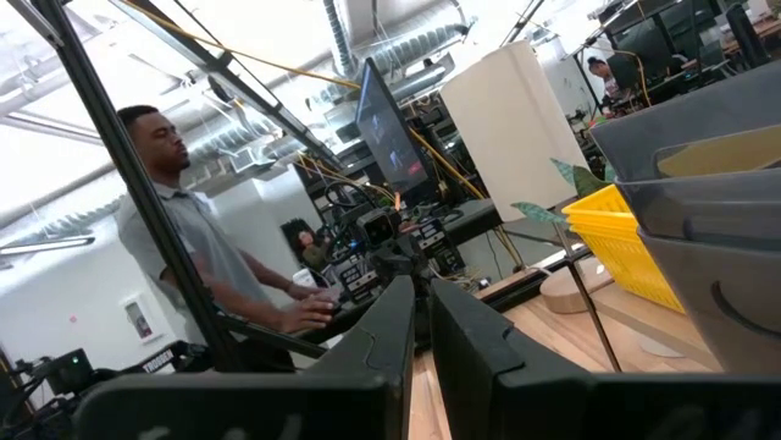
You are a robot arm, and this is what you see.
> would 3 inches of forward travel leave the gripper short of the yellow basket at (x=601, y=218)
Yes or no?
yes
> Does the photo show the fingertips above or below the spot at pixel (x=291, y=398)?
above
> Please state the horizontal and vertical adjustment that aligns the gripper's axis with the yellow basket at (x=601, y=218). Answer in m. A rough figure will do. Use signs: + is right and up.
[0.12, -0.03]
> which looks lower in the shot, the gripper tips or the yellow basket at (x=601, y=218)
the gripper tips
